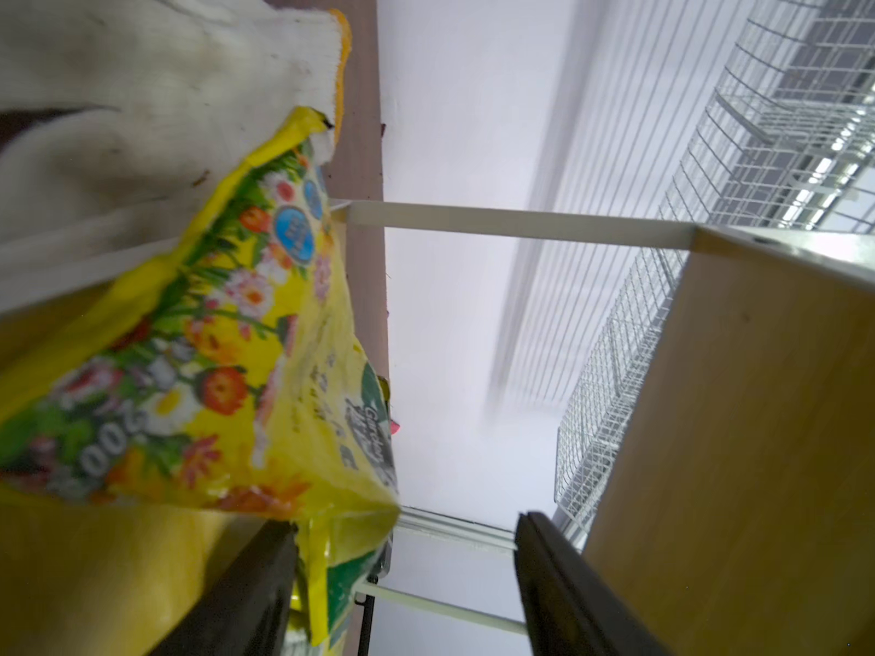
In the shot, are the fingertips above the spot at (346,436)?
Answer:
no
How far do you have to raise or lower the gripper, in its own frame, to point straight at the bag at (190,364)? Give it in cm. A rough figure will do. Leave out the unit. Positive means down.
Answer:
-5
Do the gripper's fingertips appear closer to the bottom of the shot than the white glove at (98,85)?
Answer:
yes
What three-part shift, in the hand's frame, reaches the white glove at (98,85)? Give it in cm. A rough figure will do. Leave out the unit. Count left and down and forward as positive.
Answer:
(+7, -10, +4)
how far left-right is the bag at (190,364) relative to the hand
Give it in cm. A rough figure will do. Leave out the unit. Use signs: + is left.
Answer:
+4
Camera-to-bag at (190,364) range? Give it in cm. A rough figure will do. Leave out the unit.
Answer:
7
